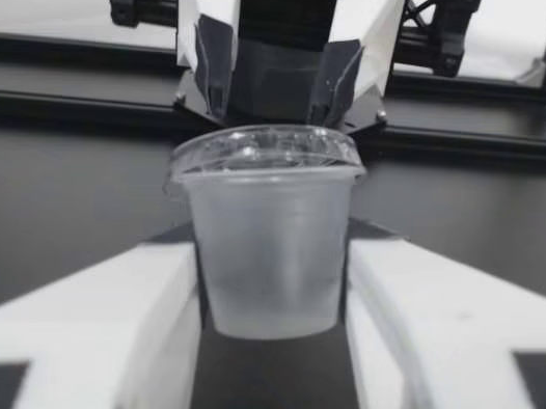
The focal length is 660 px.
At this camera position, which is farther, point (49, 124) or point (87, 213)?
point (49, 124)

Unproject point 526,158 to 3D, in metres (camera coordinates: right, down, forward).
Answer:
(0.236, -0.043, 0.613)

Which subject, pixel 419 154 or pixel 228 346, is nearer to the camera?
pixel 228 346

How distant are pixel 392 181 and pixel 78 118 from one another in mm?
287

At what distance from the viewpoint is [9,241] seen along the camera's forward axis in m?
0.441

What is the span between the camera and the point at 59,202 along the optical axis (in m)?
0.485

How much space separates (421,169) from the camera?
58.2cm

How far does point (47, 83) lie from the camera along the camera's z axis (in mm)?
670

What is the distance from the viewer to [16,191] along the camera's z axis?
0.494m

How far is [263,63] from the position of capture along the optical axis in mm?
570

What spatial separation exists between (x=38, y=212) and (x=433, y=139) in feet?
1.147

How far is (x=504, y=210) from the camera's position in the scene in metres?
0.531

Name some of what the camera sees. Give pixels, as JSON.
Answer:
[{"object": "lid", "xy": [266, 151]}, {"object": "cup", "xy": [270, 238]}]

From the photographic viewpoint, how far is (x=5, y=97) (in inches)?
23.35

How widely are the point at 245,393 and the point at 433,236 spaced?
0.686ft

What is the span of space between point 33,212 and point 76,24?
17.70 inches

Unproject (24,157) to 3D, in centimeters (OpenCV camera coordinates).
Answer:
(-20.2, -3.8, 54.1)

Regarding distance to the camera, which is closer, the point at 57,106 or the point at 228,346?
the point at 228,346
